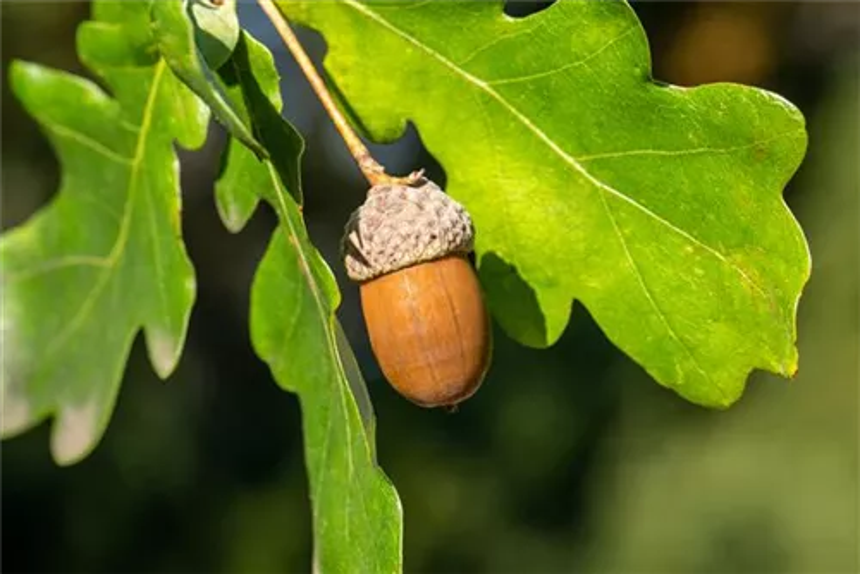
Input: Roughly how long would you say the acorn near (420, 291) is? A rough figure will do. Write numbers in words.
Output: three centimetres
